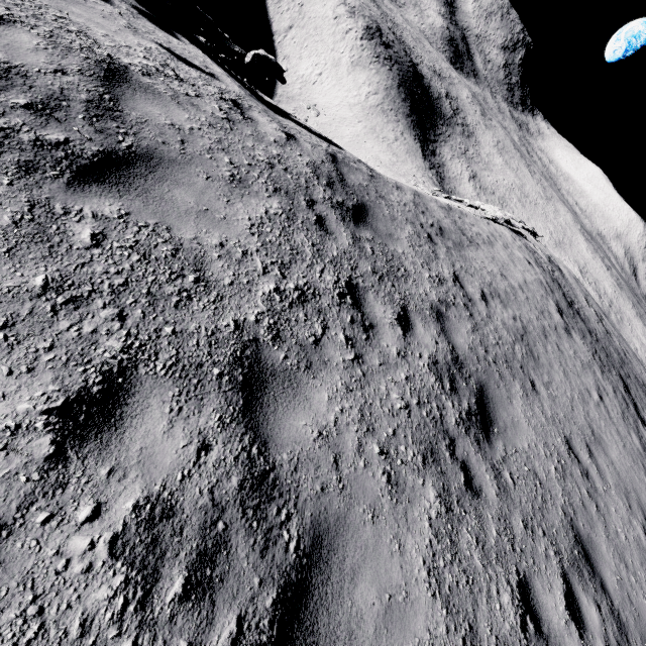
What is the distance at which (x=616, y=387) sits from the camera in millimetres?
12289

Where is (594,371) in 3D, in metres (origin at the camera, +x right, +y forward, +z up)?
(9.51, 11.33, -1.72)

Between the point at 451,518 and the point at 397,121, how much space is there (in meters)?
74.7

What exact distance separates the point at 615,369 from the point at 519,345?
396 inches

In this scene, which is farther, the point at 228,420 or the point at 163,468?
the point at 228,420

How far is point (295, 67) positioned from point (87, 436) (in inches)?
2955

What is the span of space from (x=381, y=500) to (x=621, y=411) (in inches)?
483

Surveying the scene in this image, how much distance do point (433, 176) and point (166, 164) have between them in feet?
227

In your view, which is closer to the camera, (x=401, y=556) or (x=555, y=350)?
(x=401, y=556)

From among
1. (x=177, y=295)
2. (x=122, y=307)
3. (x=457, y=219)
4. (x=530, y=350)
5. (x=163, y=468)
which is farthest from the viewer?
(x=457, y=219)

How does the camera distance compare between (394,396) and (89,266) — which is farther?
(394,396)

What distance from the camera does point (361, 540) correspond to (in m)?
2.76

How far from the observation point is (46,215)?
2533mm

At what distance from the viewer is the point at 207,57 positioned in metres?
7.45

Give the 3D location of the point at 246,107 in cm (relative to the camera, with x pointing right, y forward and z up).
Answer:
(-139, 591, 394)

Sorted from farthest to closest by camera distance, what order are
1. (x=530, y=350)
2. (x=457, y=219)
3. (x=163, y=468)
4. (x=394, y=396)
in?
(x=457, y=219) > (x=530, y=350) > (x=394, y=396) > (x=163, y=468)

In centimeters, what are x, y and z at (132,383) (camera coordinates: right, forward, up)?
(-135, 230, -43)

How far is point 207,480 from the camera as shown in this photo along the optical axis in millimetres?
2271

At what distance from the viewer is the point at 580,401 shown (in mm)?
8656

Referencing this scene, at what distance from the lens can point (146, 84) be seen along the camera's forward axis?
13.6ft

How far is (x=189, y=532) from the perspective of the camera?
2.06 meters

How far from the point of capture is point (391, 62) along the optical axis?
67688 mm

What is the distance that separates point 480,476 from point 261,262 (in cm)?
392
